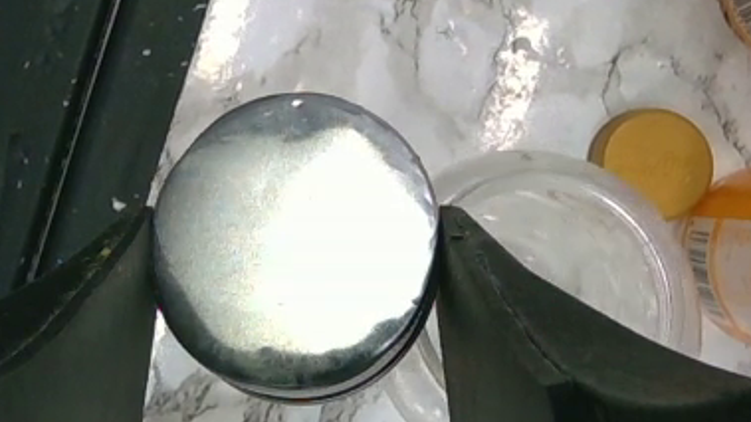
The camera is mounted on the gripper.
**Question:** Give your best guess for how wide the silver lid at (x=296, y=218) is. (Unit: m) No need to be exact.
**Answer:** 0.05 meters.

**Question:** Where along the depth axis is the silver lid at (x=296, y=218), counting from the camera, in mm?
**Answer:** 132 millimeters.

